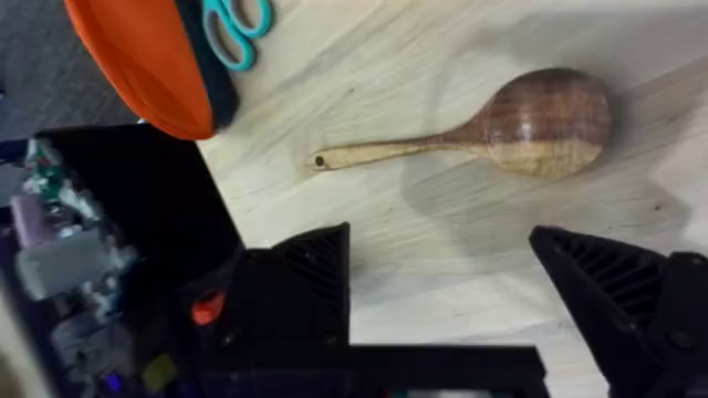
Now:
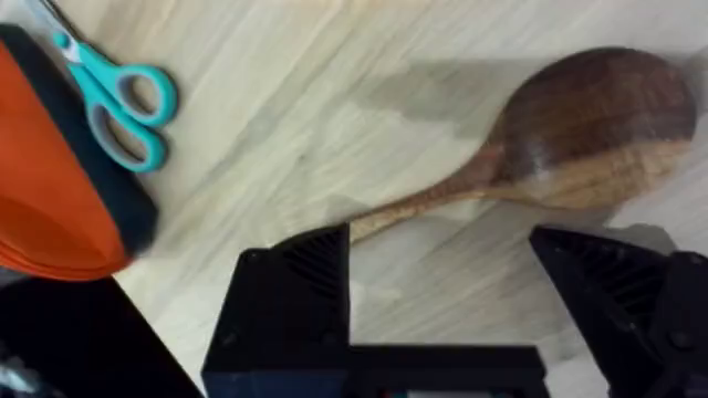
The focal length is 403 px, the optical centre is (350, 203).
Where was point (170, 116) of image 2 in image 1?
[264, 33]
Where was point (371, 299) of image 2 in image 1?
[374, 203]
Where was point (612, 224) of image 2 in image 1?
[546, 191]
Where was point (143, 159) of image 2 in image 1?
[237, 60]
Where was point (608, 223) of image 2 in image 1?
[544, 190]
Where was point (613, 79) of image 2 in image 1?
[570, 92]
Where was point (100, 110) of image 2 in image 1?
[213, 15]
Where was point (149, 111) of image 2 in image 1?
[250, 25]
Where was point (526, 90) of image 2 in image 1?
[513, 84]
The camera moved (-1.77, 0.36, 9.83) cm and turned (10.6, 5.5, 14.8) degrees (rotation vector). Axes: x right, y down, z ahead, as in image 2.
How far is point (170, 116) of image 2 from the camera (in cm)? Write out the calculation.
Match in image 1: (264, 33)
Lens distortion: small
Corrected for the turn = (264, 33) rotated by (-10.6, -5.5, -14.8) degrees = (198, 142)
Parallax in x = 198 − 170 = 28 px
Pixels from centre = 198 − 350 = -152 px
Depth = (focal length × move right − pixels from centre × move ahead) / parallax = (403 × (-1.77) − (-152) × 9.83) / 28 = (-713.31 − (-1494.16)) / 28 = 780.85 / 28 = 27.9 cm
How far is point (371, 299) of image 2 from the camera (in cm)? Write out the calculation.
Match in image 1: (374, 203)
Lens distortion: small
Corrected for the turn = (374, 203) rotated by (-10.6, -5.5, -14.8) degrees = (345, 276)
Parallax in x = 345 − 371 = -26 px
Pixels from centre = 345 − 350 = -5 px
Depth = (focal length × move right − pixels from centre × move ahead) / parallax = (403 × (-1.77) − (-5) × 9.83) / (-26) = (-713.31 − (-49.15)) / (-26) = -664.16 / (-26) = 25.5 cm
